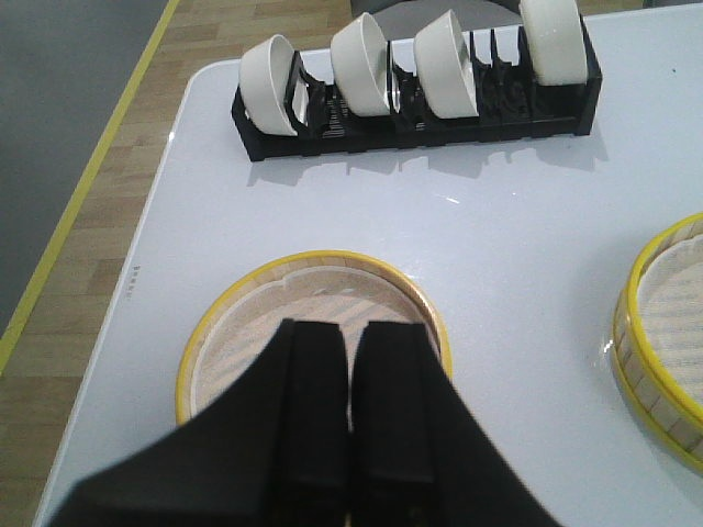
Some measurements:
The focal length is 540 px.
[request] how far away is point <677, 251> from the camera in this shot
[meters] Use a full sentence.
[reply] Along the camera's viewing axis, point <677, 251> is 0.454 meters out.
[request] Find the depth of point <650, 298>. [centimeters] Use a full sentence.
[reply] The distance from the camera to point <650, 298> is 44.3 centimeters.
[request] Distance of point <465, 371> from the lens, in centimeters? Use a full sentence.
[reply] Point <465, 371> sits 46.7 centimeters from the camera.
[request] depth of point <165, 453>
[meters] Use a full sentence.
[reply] Relative to the camera, point <165, 453> sits at a depth of 0.070 meters.
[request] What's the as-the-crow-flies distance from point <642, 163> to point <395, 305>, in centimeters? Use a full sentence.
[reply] In the real scene, point <642, 163> and point <395, 305> are separated by 31.2 centimeters, point to point.
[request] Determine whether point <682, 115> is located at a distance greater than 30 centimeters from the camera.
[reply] Yep
